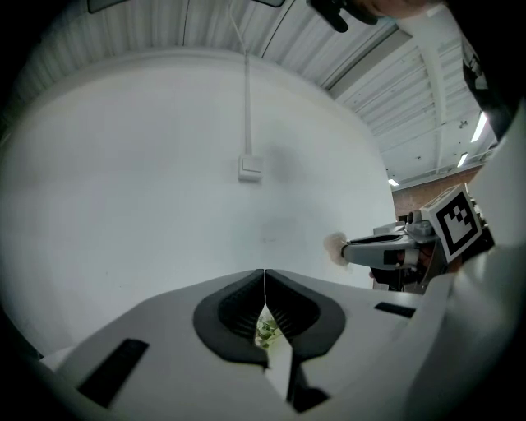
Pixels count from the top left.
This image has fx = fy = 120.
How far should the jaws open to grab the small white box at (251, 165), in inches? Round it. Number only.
3

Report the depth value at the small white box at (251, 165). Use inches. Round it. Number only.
16

